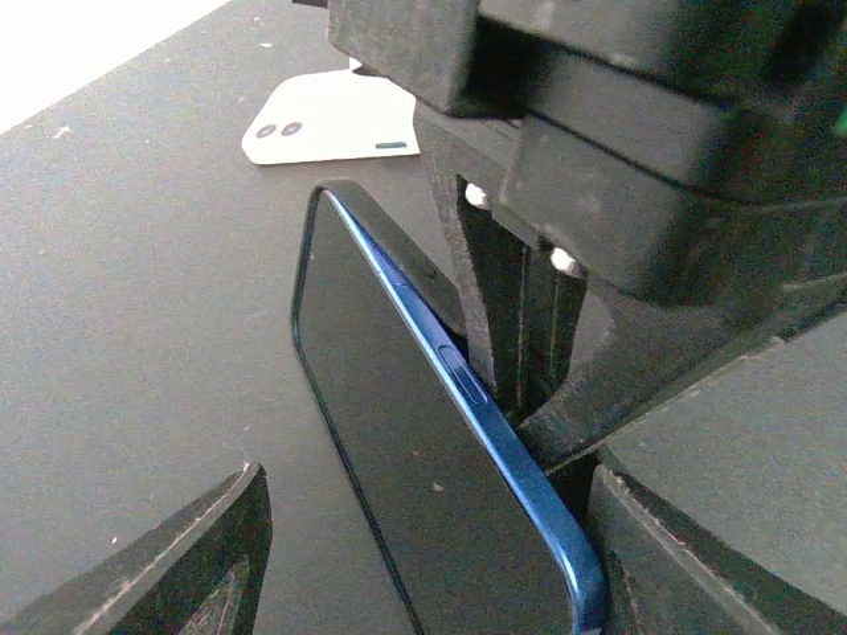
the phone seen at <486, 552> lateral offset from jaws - 0.012 meters right.
